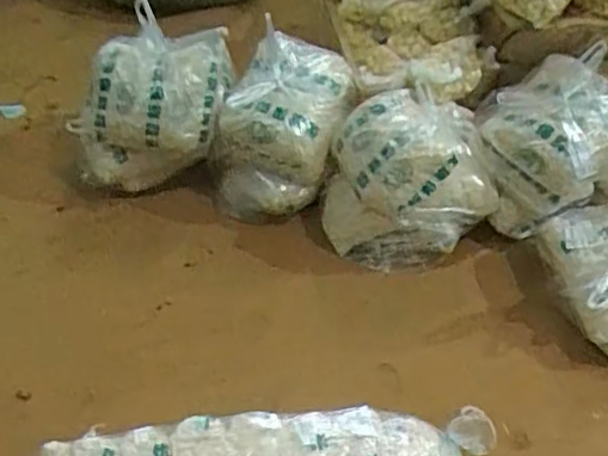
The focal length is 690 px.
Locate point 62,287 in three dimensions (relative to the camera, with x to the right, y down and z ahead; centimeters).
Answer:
(-51.4, 12.6, 145.6)

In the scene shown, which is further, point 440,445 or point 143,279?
point 143,279

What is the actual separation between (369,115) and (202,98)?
340mm

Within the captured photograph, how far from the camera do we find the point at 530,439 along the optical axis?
1.246m

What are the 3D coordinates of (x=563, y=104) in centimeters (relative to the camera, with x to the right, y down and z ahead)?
(47.7, -22.8, 126.4)

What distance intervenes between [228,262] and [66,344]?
369 mm

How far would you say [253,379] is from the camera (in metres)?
1.344

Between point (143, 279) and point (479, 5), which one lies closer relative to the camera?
point (479, 5)

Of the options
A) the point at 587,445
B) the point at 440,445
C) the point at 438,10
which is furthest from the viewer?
the point at 438,10

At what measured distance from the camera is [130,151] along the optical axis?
148.4cm

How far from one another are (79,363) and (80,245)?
27.7 centimetres

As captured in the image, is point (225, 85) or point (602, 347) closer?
point (602, 347)

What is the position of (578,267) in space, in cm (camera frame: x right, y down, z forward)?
(51.7, 7.5, 129.4)

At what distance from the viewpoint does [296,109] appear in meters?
1.394

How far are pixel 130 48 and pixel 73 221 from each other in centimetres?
41.5

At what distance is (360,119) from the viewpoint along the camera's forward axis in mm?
1367

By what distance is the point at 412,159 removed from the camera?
1.239 metres

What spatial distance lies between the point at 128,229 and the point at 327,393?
0.578m

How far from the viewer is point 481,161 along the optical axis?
132.5 centimetres

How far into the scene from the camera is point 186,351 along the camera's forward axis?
1368mm

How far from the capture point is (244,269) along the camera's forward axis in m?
1.482

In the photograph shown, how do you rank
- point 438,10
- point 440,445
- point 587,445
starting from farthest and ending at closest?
point 438,10
point 587,445
point 440,445

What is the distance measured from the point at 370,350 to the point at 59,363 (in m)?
0.621
